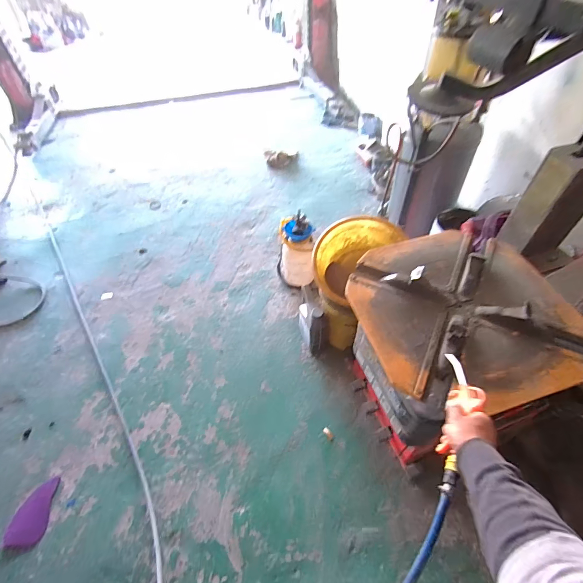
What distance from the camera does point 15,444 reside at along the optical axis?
141.0 centimetres

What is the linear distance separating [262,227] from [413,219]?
38.33 inches

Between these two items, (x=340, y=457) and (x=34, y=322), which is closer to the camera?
(x=340, y=457)

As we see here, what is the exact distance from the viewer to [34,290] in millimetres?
1931

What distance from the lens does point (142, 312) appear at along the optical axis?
70.90 inches

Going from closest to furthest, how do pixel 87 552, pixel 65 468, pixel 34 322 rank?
1. pixel 87 552
2. pixel 65 468
3. pixel 34 322

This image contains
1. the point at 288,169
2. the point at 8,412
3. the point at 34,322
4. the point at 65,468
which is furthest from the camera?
the point at 288,169

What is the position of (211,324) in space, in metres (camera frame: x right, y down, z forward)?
(-0.417, 0.174, 1.758)

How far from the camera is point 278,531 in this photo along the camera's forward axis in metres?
1.15

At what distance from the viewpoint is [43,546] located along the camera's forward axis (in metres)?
1.18

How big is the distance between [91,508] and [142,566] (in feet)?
0.98

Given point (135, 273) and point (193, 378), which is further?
point (135, 273)

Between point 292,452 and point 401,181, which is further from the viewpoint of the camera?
point 401,181

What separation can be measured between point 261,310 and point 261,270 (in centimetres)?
29.7

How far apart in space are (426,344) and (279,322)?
1.00 metres

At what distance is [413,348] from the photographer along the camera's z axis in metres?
0.82

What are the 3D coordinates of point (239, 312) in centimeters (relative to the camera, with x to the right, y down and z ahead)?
(-27.5, 11.7, 179.6)

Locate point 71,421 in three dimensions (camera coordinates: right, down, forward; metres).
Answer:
(-0.953, 0.568, 1.465)

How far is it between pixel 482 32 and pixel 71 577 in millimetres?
1998

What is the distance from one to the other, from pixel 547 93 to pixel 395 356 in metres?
1.41

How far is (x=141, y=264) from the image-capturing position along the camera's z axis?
2.09 metres

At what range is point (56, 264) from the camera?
214.1 cm

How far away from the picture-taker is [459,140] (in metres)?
1.56
